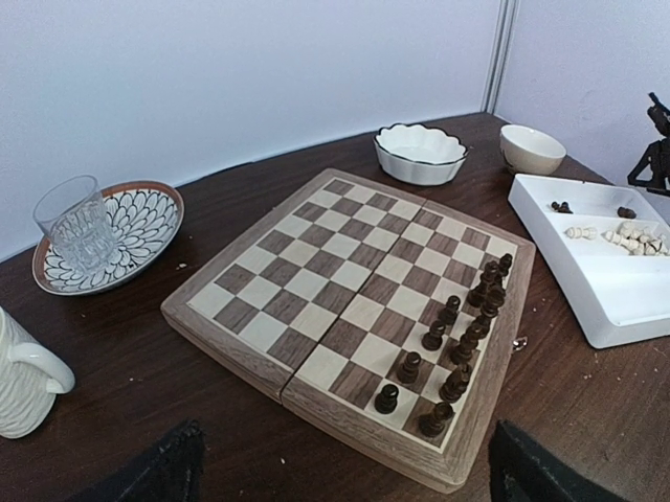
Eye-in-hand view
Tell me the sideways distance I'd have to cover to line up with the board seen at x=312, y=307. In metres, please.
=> Should be 0.030 metres left.
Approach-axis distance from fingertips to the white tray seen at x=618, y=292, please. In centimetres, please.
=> About 23.6 centimetres.
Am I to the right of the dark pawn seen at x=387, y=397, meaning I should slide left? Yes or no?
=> no
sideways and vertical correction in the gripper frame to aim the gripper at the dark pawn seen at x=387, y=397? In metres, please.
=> To center the dark pawn seen at x=387, y=397 on the tool axis, the gripper moves 0.026 metres right and 0.084 metres down.
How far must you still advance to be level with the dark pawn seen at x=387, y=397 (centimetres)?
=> Around 9.9 centimetres to go.
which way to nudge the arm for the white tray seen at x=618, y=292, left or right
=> Should be right.
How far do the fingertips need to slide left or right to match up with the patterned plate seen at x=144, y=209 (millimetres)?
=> For the patterned plate seen at x=144, y=209: 268 millimetres left.
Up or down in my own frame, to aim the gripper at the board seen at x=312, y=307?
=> To aim directly at the board seen at x=312, y=307, the end effector must shift, in its own frame, down.
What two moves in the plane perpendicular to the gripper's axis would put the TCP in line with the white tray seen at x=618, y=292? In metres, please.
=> Aligning the claw with the white tray seen at x=618, y=292 in the gripper's frame takes 0.332 metres right and 0.088 metres down.
